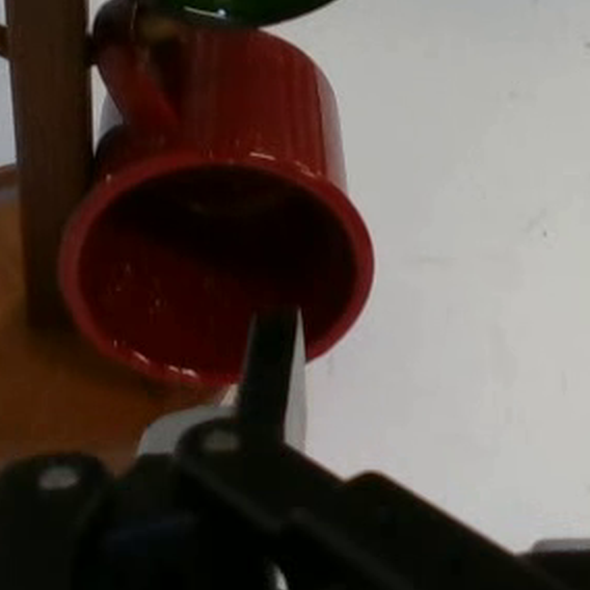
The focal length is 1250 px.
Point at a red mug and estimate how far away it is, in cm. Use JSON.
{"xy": [215, 219], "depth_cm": 48.2}
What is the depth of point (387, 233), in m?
0.542
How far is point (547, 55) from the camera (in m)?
0.652
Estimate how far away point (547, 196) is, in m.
0.569
